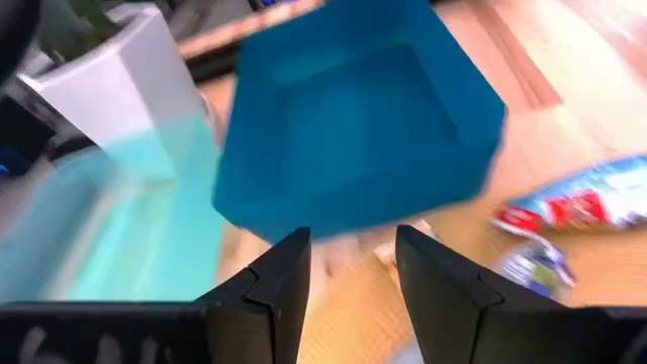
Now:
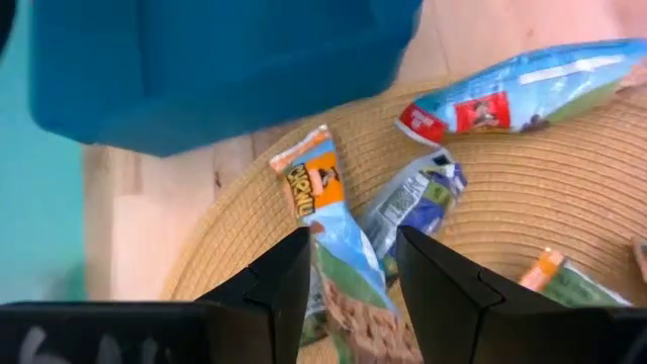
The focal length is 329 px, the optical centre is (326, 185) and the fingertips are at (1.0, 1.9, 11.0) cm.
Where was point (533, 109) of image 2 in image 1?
[626, 206]
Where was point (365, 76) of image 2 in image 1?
[458, 181]
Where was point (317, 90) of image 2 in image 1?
[418, 191]
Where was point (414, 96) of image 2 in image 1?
[505, 199]
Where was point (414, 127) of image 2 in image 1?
[511, 221]
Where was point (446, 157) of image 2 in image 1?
[546, 246]
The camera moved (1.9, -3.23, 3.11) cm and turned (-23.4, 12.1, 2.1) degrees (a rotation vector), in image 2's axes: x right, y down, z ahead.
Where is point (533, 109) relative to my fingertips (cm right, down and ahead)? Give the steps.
In image 1: (626, 206)
Lens distortion: small
Corrected for the turn = (626, 206) rotated by (23.4, -12.1, -2.1) degrees = (529, 65)
Disparity in y = 65 - 109 = -44 px
Pixels from centre = 65 - 185 = -120 px
Depth = (focal length * move down - pixels from centre * move ahead) / disparity = (329 * (-3.23) - (-120) * 3.11) / (-44) = (-1062.67 - (-373.2)) / (-44) = -689.47 / (-44) = 15.7 cm
Right of the camera: about 10.1 cm
Down from the camera: about -3.6 cm
From the fingertips = (right, down, depth) - fingertips = (10.1, -3.6, 15.7) - (1.0, 1.9, 11.0) = (9.1, -5.5, 4.7) cm
Is that point where the fingertips would close? no
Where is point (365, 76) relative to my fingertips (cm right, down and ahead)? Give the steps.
In image 1: (458, 181)
Lens distortion: small
Corrected for the turn = (458, 181) rotated by (23.4, -12.1, -2.1) degrees = (387, 38)
Disparity in y = 38 - 76 = -38 px
Pixels from centre = 38 - 185 = -147 px
Depth = (focal length * move down - pixels from centre * move ahead) / disparity = (329 * (-3.23) - (-147) * 3.11) / (-38) = (-1062.67 - (-457.17)) / (-38) = -605.5 / (-38) = 15.9 cm
Right of the camera = (x - centre x) * depth / focal length = (365 - 326) * 15.9 / 329 = 1.9 cm
Down from the camera = (y - centre y) * depth / focal length = (76 - 185) * 15.9 / 329 = -5.3 cm
From the fingertips = (right, down, depth) - fingertips = (1.9, -5.3, 15.9) - (1.0, 1.9, 11.0) = (0.9, -7.2, 4.9) cm
Is that point where the fingertips would close? no
